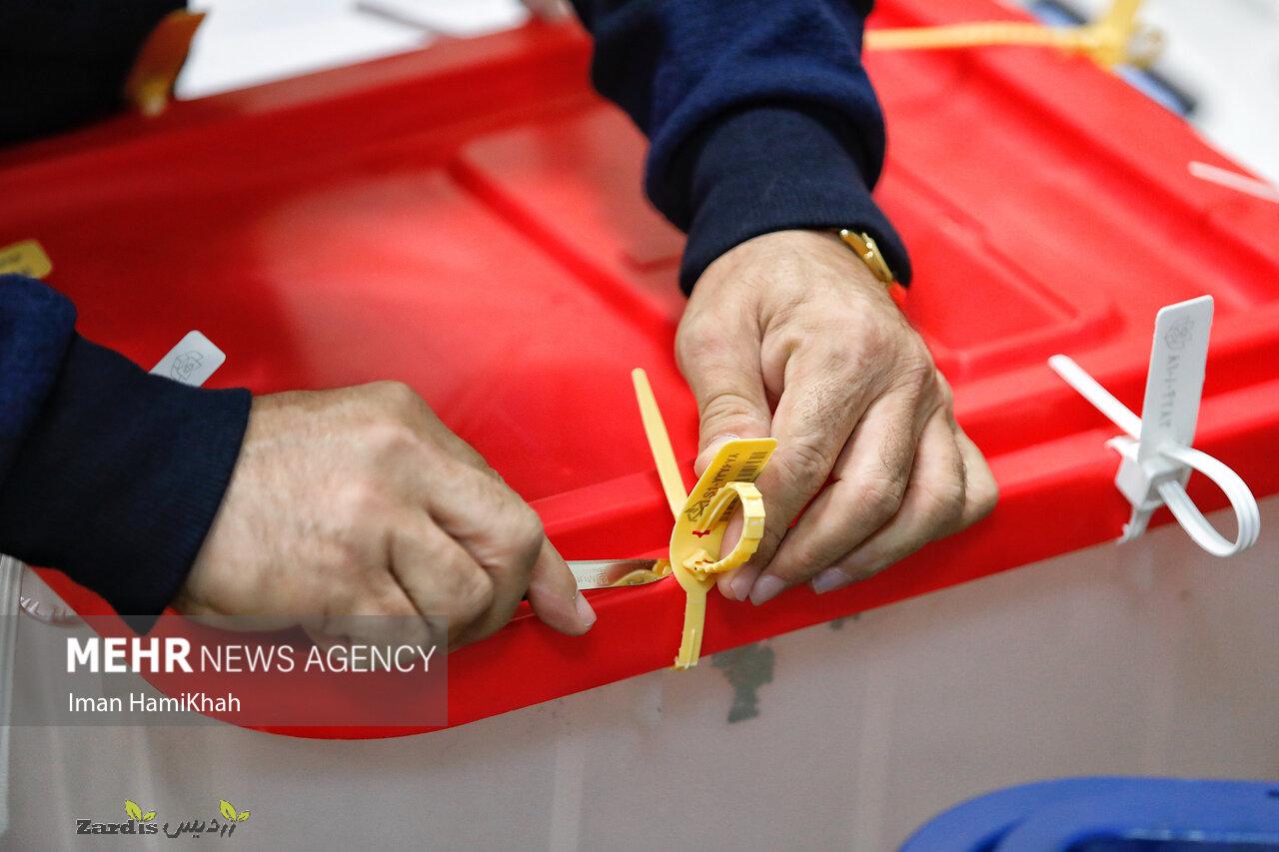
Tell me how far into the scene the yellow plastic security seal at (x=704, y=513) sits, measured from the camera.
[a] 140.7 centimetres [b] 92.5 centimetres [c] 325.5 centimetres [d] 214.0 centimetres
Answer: [b]
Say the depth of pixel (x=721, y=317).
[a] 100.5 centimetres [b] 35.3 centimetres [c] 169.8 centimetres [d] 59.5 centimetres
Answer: [a]
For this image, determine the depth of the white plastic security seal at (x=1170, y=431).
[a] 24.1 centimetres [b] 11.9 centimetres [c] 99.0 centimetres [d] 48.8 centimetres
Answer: [c]
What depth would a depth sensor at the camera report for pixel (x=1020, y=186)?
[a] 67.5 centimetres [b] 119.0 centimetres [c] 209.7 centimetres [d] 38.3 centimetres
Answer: [b]
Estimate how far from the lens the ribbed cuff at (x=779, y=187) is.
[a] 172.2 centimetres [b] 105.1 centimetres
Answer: [b]
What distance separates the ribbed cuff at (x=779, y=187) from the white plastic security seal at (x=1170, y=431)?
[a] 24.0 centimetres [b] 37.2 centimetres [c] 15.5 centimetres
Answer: [a]
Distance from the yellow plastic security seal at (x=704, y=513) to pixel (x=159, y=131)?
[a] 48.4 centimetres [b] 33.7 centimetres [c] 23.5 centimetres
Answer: [a]
